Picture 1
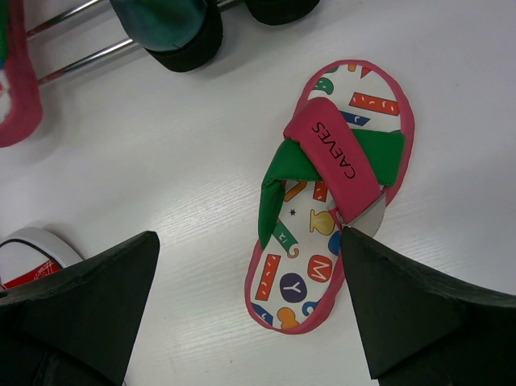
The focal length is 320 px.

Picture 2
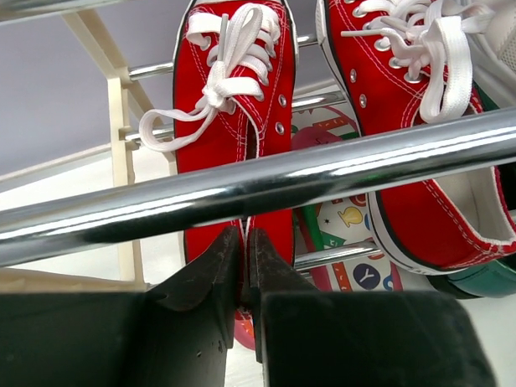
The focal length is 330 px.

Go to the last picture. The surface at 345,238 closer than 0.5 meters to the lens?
yes
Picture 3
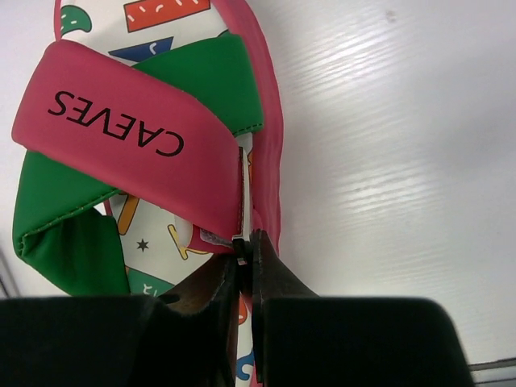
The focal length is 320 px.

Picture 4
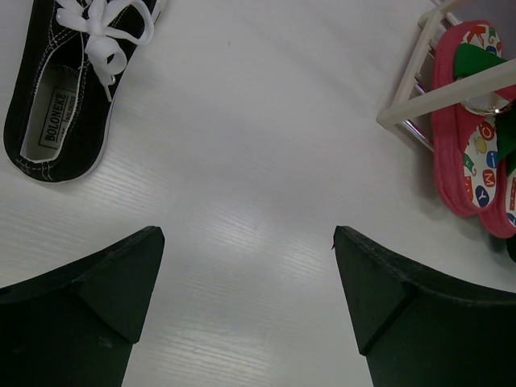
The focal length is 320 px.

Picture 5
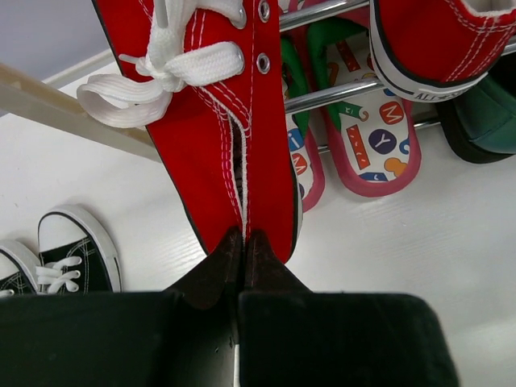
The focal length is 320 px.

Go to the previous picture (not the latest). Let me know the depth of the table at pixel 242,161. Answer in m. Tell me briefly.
The camera is 0.32 meters from the table at pixel 242,161.
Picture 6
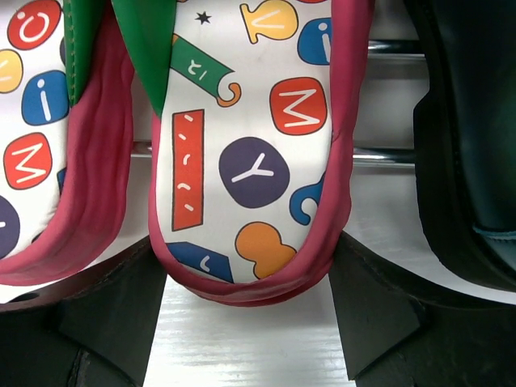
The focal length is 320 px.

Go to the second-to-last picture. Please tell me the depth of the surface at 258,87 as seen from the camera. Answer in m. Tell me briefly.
About 0.13 meters from the camera.
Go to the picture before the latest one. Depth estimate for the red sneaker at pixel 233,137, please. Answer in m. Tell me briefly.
About 0.13 meters.
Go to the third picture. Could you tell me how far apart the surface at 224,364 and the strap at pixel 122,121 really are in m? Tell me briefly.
About 0.08 meters, straight-line.
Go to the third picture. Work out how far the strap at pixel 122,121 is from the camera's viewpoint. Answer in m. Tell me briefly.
Approximately 0.11 meters.
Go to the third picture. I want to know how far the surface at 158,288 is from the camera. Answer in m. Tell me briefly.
Somewhere near 0.16 meters.
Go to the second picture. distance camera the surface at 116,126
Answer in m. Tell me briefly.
Roughly 0.24 meters.
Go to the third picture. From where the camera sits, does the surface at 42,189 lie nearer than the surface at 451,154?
yes
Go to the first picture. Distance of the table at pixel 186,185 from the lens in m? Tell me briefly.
It's about 0.34 meters away.
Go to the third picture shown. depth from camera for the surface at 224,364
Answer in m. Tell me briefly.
Maybe 0.06 meters.
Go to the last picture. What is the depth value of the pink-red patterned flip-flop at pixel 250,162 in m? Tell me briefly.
0.11 meters from the camera.
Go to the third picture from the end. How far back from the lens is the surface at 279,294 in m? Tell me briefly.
About 0.33 meters.
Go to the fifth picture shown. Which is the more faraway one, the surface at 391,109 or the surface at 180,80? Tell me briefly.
The surface at 391,109 is the farther one.
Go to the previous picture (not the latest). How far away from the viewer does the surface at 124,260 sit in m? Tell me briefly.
That's 0.42 meters.
